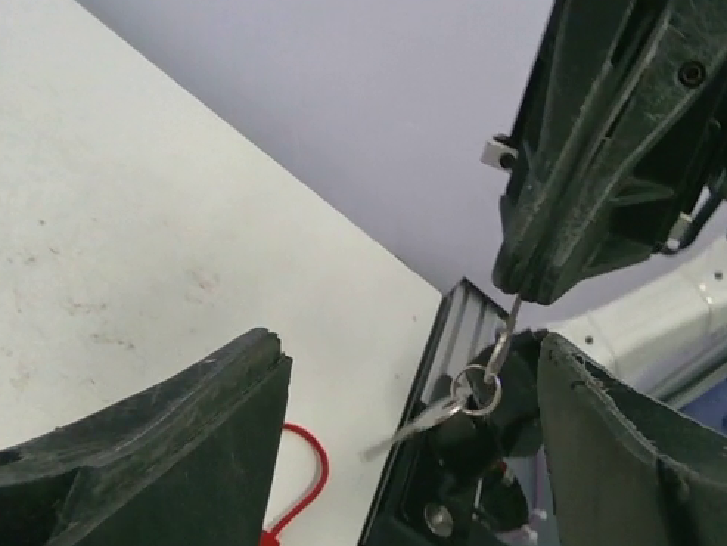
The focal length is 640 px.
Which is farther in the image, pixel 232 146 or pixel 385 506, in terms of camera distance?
pixel 232 146

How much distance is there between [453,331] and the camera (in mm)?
765

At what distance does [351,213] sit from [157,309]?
14.68 inches

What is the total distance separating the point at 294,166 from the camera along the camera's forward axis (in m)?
0.84

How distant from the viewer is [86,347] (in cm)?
46.7

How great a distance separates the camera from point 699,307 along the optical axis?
0.49 m

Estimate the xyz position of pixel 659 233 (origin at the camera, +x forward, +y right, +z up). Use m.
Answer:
(0.209, 0.102, 0.013)

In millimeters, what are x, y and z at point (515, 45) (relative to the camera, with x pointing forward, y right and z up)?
(704, 172, 257)

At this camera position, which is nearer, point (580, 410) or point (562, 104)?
point (580, 410)

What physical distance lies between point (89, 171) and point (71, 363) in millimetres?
208

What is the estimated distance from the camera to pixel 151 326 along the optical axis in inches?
20.13

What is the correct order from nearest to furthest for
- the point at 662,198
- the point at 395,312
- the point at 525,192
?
1. the point at 525,192
2. the point at 662,198
3. the point at 395,312

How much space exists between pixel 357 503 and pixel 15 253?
0.32m

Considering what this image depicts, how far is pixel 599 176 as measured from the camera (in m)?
0.17

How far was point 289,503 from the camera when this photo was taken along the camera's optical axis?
47.3cm

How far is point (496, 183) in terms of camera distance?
781 millimetres

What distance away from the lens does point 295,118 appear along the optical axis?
2.673 feet

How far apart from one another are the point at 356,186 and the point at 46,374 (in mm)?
476

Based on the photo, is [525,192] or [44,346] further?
[44,346]

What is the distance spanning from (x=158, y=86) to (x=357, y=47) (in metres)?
0.23

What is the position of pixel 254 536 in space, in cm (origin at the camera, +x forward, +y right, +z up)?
(12.6, -2.1, -5.1)

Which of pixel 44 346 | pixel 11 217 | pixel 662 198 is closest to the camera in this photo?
pixel 662 198

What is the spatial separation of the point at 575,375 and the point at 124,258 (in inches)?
19.41
